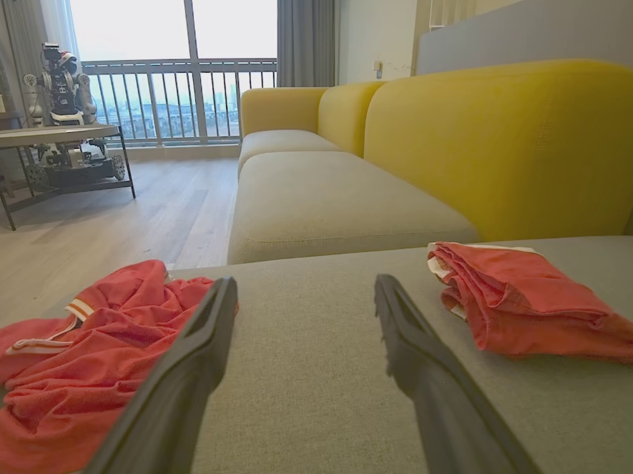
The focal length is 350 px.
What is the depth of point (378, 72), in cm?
232.9
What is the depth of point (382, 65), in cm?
225.6
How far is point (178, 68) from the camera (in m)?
3.641
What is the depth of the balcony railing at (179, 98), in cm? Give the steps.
Real size ≈ 86.0 cm
Edge pixels: (179, 59), (179, 143)
Apparent size = 143 - 59 = 84 px
Depth = focal length · real size / apparent size = 350 · 86.0 / 84 = 358.3 cm
